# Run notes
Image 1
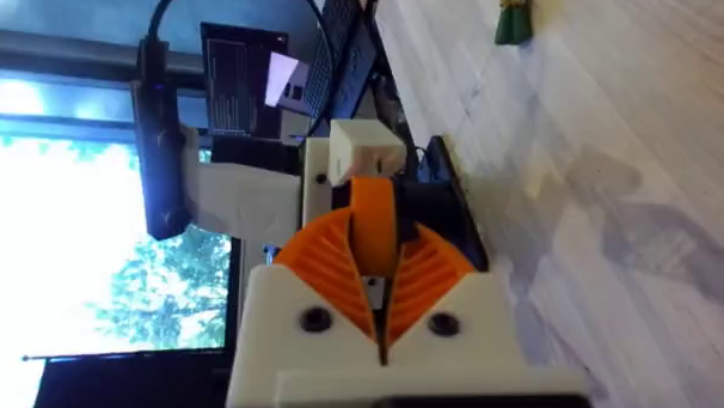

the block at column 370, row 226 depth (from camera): 0.18 m
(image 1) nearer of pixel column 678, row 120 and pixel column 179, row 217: pixel column 678, row 120
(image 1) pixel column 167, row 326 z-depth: 3.04 m
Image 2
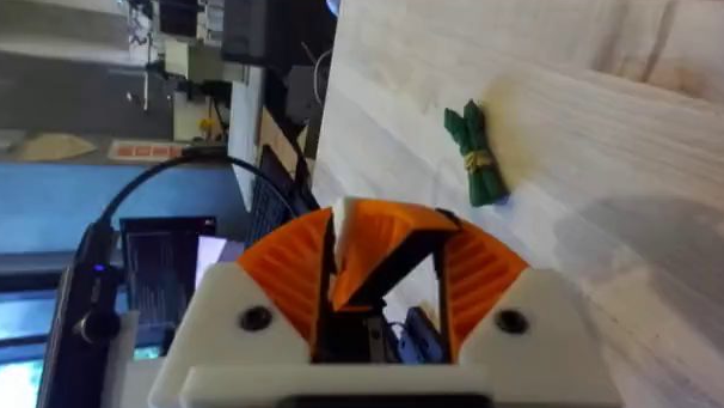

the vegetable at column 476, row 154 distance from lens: 0.37 m
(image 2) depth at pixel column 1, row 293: 2.58 m
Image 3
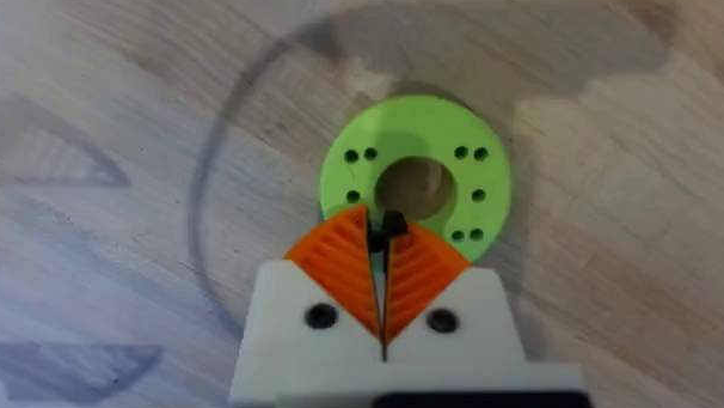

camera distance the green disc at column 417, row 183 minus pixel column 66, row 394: -0.06 m
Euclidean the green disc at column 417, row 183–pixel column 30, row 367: 0.25 m
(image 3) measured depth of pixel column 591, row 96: 0.20 m
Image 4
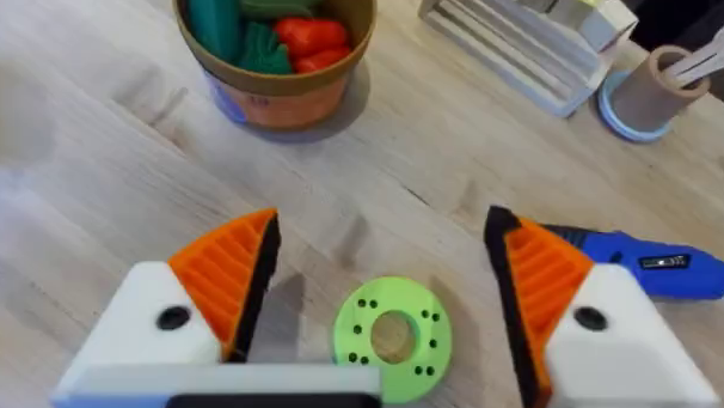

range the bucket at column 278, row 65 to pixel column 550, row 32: 0.26 m
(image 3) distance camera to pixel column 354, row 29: 0.19 m
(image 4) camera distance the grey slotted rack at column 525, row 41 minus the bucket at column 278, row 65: 0.09 m
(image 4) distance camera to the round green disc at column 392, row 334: 0.33 m
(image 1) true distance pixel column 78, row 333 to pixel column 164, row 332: 0.50 m
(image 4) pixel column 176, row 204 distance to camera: 0.35 m
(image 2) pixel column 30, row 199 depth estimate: 2.47 m
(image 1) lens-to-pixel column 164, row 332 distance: 3.02 m
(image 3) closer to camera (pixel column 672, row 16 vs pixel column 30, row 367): pixel column 672, row 16
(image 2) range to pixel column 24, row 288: 2.62 m
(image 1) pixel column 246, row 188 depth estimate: 0.33 m
